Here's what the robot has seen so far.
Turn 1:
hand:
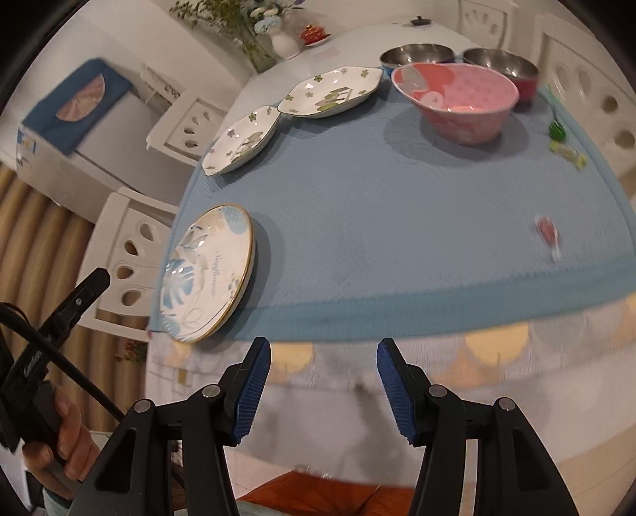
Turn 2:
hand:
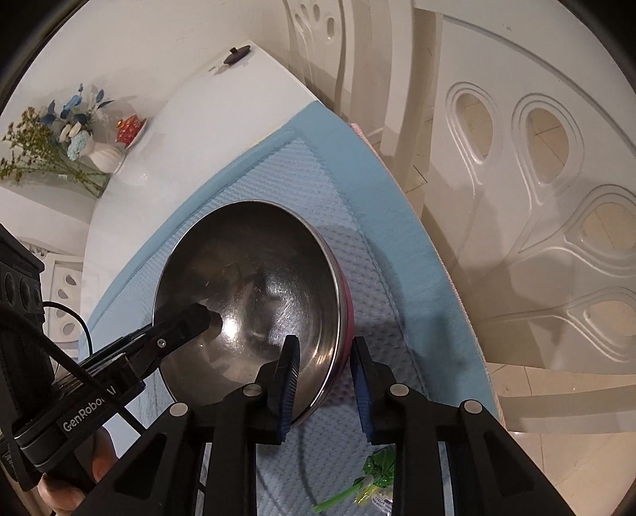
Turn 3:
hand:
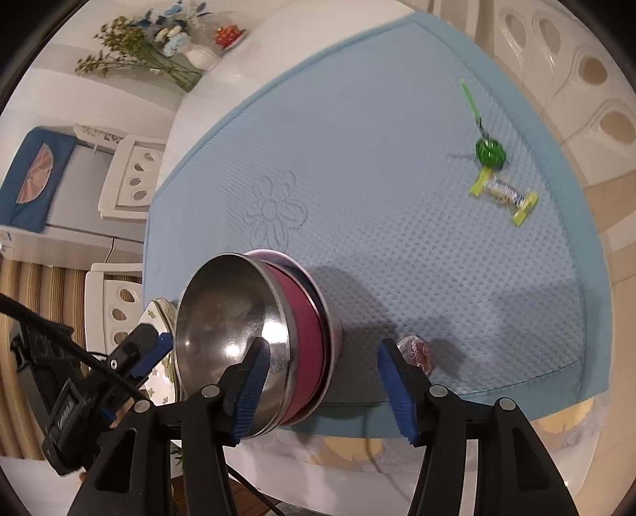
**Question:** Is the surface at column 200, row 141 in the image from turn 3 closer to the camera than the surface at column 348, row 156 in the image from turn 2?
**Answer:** No

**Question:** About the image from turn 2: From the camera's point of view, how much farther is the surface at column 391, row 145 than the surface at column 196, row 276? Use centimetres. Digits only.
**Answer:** 6.0

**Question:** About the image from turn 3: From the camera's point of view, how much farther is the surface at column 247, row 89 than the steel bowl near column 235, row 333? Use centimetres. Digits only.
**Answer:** 16.6

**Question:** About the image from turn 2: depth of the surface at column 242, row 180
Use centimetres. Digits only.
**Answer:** 17.9

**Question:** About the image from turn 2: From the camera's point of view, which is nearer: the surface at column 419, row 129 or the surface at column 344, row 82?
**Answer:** surface at column 419, row 129

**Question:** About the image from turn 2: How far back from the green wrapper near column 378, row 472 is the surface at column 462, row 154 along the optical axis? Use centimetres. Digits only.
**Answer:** 3.3

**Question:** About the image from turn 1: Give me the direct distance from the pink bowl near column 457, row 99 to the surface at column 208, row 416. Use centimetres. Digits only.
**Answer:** 34.2

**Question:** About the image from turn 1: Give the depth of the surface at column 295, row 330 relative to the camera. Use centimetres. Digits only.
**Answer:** 20.3

